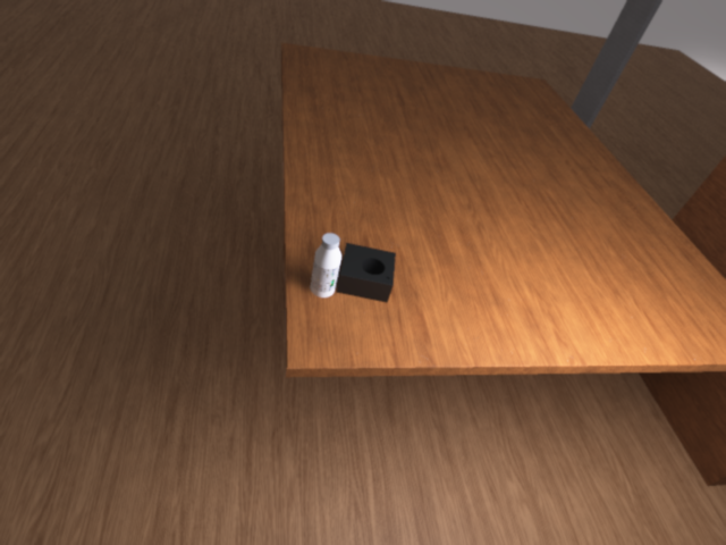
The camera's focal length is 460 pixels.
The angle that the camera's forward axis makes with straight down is 46°.
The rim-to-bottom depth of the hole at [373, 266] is 3.6cm.
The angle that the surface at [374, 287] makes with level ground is 88°.
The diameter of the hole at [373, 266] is 4.6cm.
